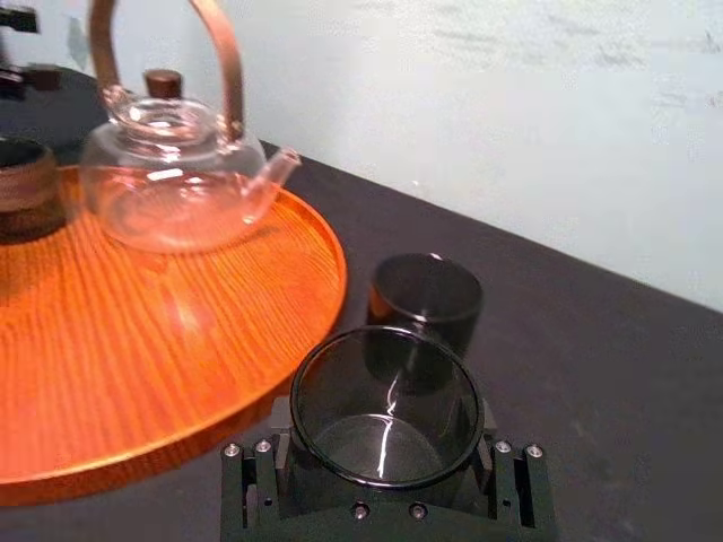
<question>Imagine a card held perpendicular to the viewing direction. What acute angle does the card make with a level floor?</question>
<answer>56 deg</answer>
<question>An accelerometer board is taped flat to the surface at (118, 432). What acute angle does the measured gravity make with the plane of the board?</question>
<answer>89 deg</answer>
